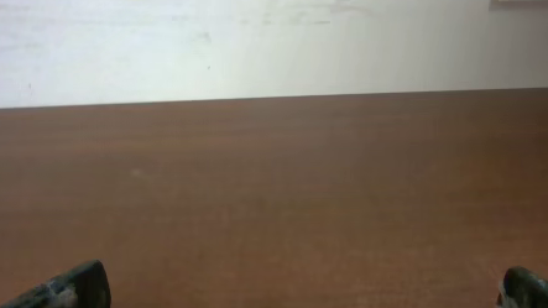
how far point (361, 24) from point (197, 77)
Report lengths in cm. Answer: About 25.8 cm.
Now determine: point (464, 281) or point (361, 24), which is farther from the camera? Answer: Point (361, 24).
how much farther is point (458, 131) compared to point (113, 239)
Report lengths in cm. Answer: About 13.8 cm.
